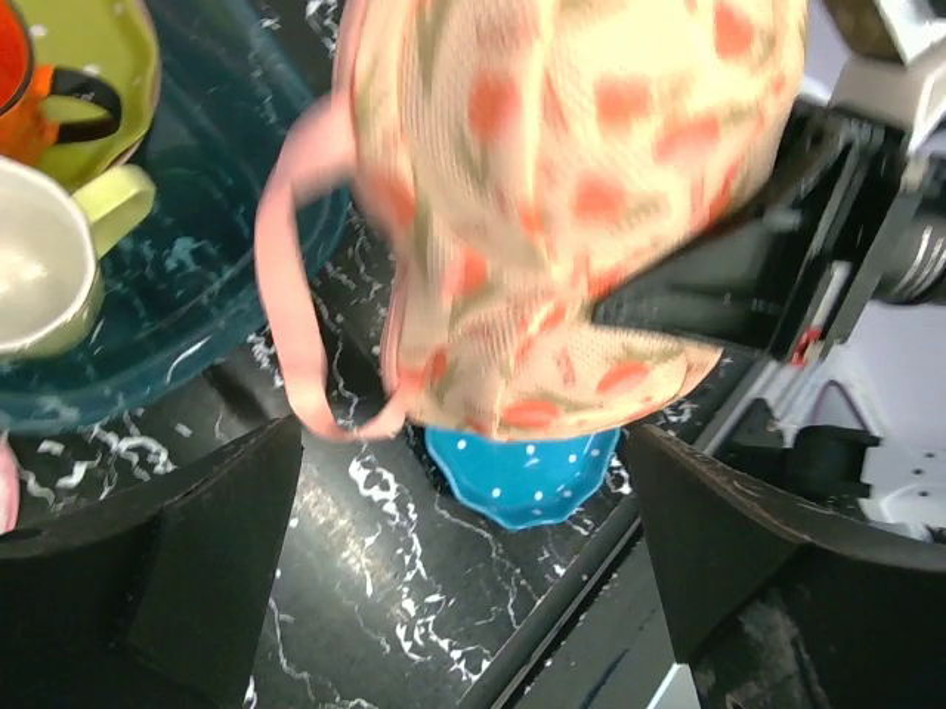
- Hey, how would you shift the cream mug located at (56, 232) so it ends up where the blue plate located at (523, 483) is? Use the camera's left/right, up/down and forward/back.
- Right by 8.7 in / down by 6.3 in / forward by 9.3 in.
- Is the bag located at (577, 146) within 3 in of the gripper fingertips along a straight line?
- No.
